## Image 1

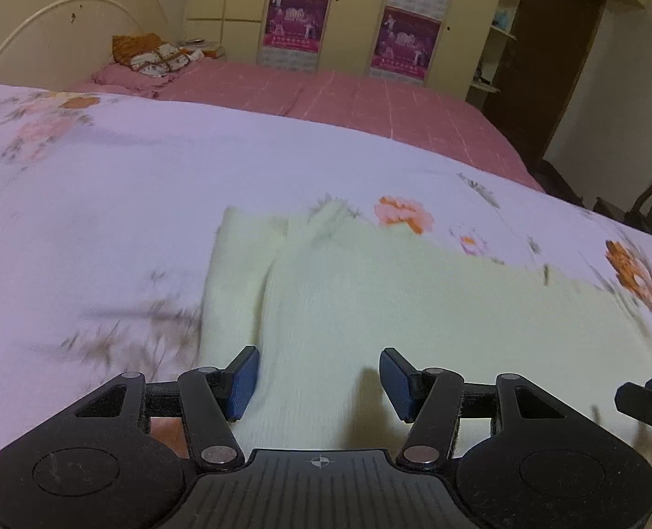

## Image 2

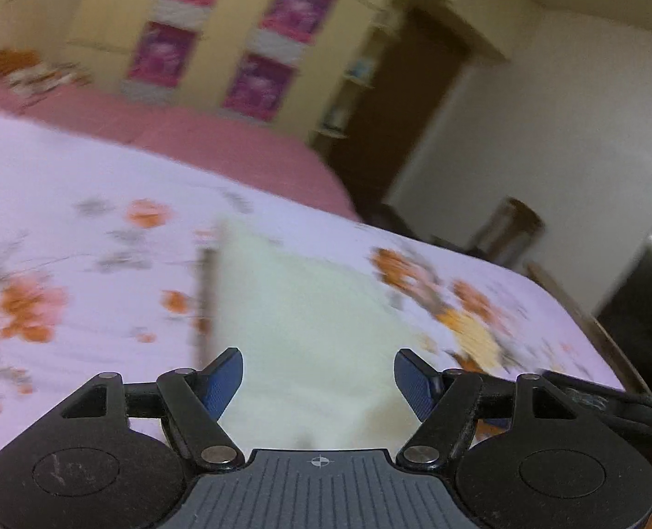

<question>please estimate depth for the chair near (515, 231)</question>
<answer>Around 2.2 meters</answer>
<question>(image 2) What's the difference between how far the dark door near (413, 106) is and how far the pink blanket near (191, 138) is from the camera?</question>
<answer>Around 1.8 meters</answer>
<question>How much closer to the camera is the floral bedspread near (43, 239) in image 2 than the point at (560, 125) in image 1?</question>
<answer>2.4 meters</answer>
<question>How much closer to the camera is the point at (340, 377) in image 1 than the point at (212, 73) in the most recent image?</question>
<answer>1.9 meters</answer>
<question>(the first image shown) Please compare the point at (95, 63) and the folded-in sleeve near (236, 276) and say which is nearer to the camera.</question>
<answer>The folded-in sleeve near (236, 276)</answer>
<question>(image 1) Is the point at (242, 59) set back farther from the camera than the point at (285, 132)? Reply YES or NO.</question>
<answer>YES</answer>
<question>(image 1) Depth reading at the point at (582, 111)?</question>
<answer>Around 2.4 meters</answer>
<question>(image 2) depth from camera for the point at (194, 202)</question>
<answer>Around 0.4 meters</answer>
